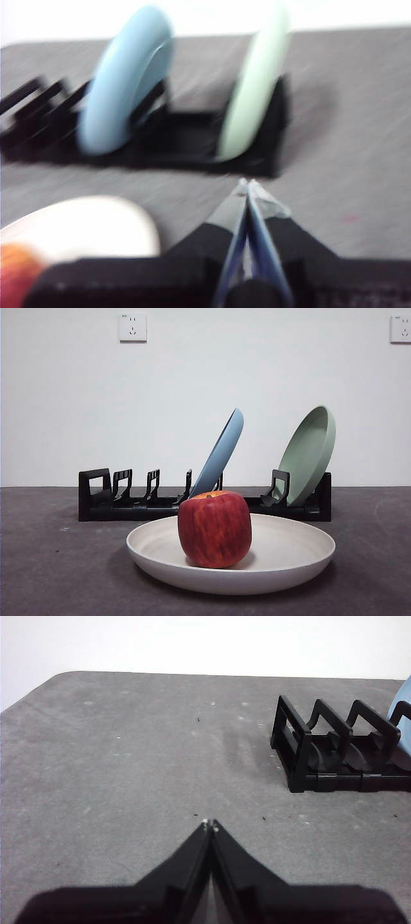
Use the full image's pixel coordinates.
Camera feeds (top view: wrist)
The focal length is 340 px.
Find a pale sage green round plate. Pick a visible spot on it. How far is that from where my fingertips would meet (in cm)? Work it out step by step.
Where the fingertips would meet: pixel (247, 191), depth ≈ 13.4 cm
Pale sage green round plate: pixel (253, 84), depth ≈ 31.2 cm
Ahead = object depth - fingertip depth = 31.2 - 13.4 = 17.8 cm
Right of the fingertips ≈ 0.5 cm
Down from the fingertips ≈ -6.4 cm
Total distance = √(ahead² + right² + down²) = √(17.8² + 0.5² + (-6.4)²) = 18.9 cm
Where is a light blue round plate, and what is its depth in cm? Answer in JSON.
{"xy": [122, 81], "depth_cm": 35.4}
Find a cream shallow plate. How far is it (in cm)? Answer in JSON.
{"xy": [84, 227], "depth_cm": 36.0}
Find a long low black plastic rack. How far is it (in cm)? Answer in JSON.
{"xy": [182, 140], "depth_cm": 48.3}
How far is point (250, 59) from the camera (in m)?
0.307
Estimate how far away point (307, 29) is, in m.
0.775
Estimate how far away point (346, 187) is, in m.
0.377
